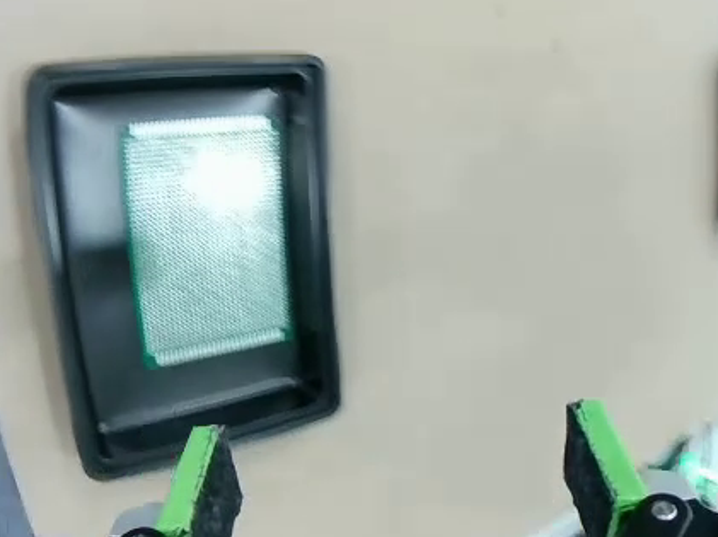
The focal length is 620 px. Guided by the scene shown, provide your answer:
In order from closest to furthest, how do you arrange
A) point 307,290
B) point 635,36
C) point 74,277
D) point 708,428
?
point 74,277
point 307,290
point 635,36
point 708,428

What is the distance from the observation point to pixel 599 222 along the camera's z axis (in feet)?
1.493

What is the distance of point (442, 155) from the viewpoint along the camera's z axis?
1.203 ft

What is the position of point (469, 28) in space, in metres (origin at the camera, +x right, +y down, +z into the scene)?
(0.067, -0.149, 0.358)

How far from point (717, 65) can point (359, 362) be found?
1.519 ft

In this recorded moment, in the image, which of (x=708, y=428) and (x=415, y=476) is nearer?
(x=415, y=476)

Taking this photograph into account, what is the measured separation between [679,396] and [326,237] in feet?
1.556

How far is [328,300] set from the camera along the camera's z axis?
12.20 inches

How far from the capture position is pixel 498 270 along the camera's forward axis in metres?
0.409

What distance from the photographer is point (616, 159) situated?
1.483 feet

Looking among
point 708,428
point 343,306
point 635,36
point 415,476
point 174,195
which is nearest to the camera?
point 174,195

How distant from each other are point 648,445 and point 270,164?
1.601 feet

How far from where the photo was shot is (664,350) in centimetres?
54.5

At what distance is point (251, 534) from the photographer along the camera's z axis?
0.345 m

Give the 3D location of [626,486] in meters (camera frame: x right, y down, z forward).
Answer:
(0.048, 0.041, 0.101)

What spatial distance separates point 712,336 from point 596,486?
0.594m

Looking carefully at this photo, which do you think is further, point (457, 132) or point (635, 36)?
point (635, 36)

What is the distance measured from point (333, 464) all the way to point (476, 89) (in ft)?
0.818

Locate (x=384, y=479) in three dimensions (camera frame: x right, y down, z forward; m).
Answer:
(0.015, 0.139, 0.390)

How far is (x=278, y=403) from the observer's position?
0.322m

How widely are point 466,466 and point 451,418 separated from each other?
47 millimetres

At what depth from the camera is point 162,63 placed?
24.6cm

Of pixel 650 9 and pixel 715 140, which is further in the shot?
pixel 715 140
